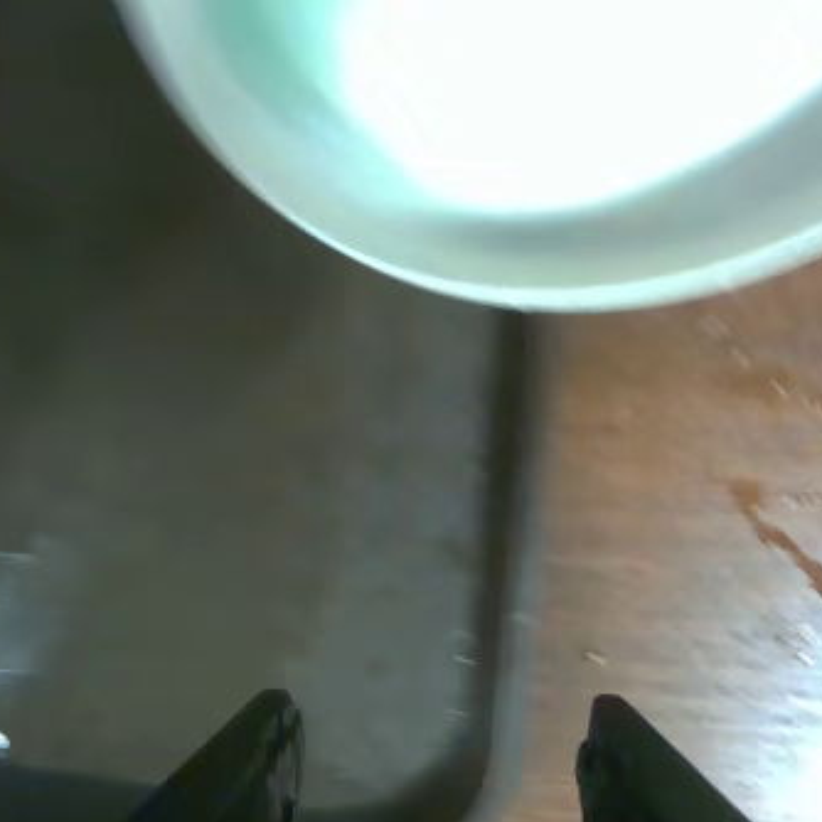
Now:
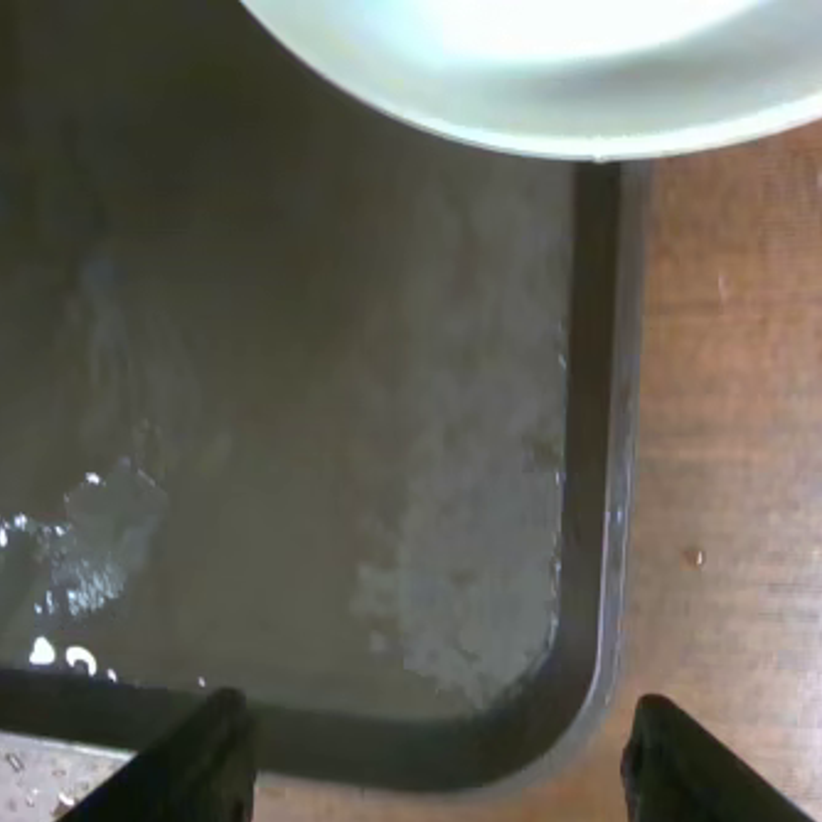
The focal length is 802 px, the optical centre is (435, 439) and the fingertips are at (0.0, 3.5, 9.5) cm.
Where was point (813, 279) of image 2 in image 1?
[699, 413]
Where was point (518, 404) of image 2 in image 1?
[435, 510]
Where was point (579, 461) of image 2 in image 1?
[488, 563]
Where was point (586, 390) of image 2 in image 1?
[499, 498]
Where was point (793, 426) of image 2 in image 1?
[680, 542]
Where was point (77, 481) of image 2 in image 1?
out of view
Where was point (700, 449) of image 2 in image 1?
[597, 558]
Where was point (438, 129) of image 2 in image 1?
[374, 263]
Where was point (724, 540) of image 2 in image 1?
[618, 642]
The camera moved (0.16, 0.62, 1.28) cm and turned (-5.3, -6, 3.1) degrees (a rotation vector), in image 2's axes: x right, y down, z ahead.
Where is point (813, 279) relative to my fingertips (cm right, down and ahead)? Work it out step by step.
In image 1: (699, 413)
Lens distortion: small
With the camera's turn undone = (699, 413) rotated by (5.3, 6, -3.1) degrees = (794, 318)
Disparity in y = 318 - 279 = 39 px
Pixels from centre = 318 - 439 = -121 px
Depth = (focal length * move down - pixels from centre * move ahead) / disparity = (802 * 0.62 - (-121) * 1.28) / 39 = (497.24 - (-154.88)) / 39 = 652.12 / 39 = 16.7 cm
Right of the camera = (x - centre x) * depth / focal length = (813 - 435) * 16.7 / 802 = 7.9 cm
Down from the camera = (y - centre y) * depth / focal length = (279 - 439) * 16.7 / 802 = -3.3 cm
Offset = (right, down, depth) - fingertips = (7.9, -3.3, 16.7) - (0.0, 3.5, 9.5) = (7.9, -6.8, 7.2) cm
Between the fingers? no
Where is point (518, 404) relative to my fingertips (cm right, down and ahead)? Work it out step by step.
In image 1: (435, 510)
Lens distortion: small
With the camera's turn undone = (435, 510) rotated by (5.3, 6, -3.1) degrees = (521, 433)
Disparity in y = 433 - 404 = 29 px
Pixels from centre = 433 - 439 = -6 px
Depth = (focal length * move down - pixels from centre * move ahead) / disparity = (802 * 0.62 - (-6) * 1.28) / 29 = (497.24 - (-7.68)) / 29 = 504.92 / 29 = 17.4 cm
Right of the camera = (x - centre x) * depth / focal length = (518 - 435) * 17.4 / 802 = 1.8 cm
Down from the camera = (y - centre y) * depth / focal length = (404 - 439) * 17.4 / 802 = -0.8 cm
Offset = (right, down, depth) - fingertips = (1.8, -0.8, 17.4) - (0.0, 3.5, 9.5) = (1.8, -4.3, 7.9) cm
Between the fingers? no
